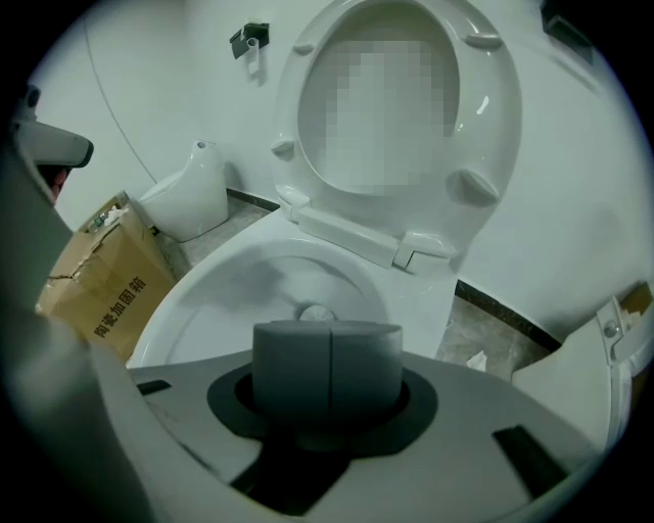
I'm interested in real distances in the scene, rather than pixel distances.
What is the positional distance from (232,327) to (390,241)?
31.6 centimetres

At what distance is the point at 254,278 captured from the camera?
0.952ft

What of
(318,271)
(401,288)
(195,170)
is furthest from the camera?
(195,170)

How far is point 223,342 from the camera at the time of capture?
0.772 feet

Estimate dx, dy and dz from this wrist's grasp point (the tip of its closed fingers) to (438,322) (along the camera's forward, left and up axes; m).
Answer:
(0.048, -0.143, -0.021)

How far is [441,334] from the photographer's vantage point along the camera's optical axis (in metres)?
0.145

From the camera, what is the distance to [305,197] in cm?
25.8

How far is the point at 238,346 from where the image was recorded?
25.9 centimetres

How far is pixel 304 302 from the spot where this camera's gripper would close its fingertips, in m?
0.268

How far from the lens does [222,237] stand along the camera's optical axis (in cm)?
88.3

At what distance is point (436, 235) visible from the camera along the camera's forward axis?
16.4 cm

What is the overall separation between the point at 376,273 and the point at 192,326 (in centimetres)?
29.8

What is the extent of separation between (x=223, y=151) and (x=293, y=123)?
123.6cm

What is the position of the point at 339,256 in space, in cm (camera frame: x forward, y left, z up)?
(24.0, -2.2, 0.6)

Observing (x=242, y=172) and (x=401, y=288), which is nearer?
(x=401, y=288)

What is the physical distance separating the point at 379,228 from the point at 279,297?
26.7 cm

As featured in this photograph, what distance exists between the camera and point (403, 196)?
0.517 ft

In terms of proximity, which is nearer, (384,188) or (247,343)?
(384,188)

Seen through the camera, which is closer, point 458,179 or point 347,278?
point 458,179

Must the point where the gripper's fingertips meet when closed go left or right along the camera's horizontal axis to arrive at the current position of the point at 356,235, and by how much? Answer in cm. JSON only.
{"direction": "right", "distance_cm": 5.0}

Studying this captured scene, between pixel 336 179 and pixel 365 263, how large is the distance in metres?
0.137

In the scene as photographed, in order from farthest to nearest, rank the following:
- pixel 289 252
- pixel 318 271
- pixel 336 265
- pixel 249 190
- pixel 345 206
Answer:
pixel 249 190
pixel 318 271
pixel 289 252
pixel 336 265
pixel 345 206

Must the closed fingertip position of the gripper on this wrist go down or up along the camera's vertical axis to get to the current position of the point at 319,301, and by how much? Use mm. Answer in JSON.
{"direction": "down", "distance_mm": 45}

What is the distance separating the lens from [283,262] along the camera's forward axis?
11.60 inches

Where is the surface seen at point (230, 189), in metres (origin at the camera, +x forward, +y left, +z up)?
(1.195, 0.869, 0.650)

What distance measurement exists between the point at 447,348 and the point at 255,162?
4.481 feet

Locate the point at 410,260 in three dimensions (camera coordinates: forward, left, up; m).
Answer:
(0.186, -0.110, 0.000)
